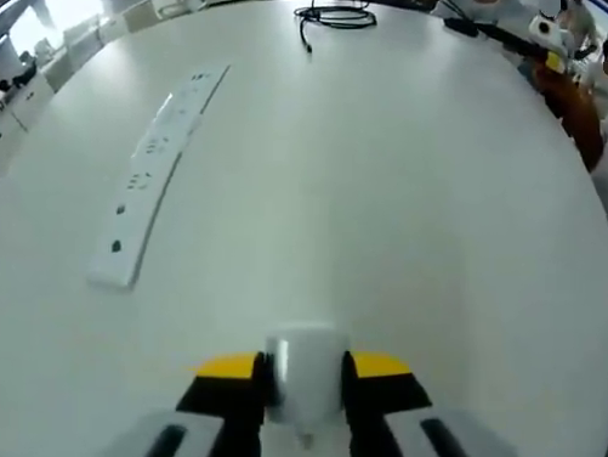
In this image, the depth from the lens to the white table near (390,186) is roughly 7 inches.
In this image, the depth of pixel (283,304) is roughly 6 inches.
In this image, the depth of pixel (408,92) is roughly 10 inches.
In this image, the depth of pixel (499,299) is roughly 6 inches.
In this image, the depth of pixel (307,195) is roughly 7 inches.
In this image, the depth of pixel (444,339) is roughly 5 inches.
